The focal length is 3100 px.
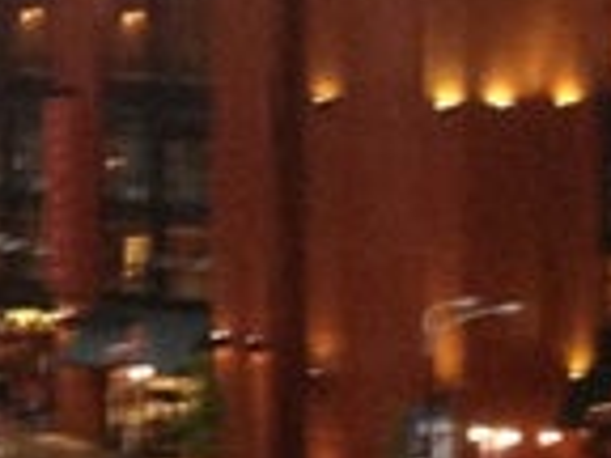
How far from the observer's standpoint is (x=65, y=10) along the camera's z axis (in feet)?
185

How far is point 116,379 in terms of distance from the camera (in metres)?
55.1

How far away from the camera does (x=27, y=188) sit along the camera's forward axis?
189ft

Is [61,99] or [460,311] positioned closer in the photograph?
[460,311]

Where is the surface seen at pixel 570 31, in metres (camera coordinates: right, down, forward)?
(4.06, -3.06, 48.87)

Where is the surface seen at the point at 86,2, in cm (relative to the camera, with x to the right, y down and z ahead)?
(-391, -409, 5585)

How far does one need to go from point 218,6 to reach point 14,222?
7109mm

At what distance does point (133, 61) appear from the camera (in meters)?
55.5

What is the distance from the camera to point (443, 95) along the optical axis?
161ft

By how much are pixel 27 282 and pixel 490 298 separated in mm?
11946

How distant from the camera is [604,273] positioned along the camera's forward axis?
48.7 meters

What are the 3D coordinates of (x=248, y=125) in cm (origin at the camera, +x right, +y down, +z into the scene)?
(-96, -175, 5261)

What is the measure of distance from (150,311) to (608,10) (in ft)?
34.8

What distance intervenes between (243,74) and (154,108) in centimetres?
266

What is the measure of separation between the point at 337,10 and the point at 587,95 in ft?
15.4

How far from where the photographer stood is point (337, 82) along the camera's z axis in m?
51.1

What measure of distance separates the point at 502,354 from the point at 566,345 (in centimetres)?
97

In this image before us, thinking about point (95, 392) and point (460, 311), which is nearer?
point (460, 311)

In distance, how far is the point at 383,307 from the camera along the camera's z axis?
50.1 metres

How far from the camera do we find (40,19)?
58053 mm
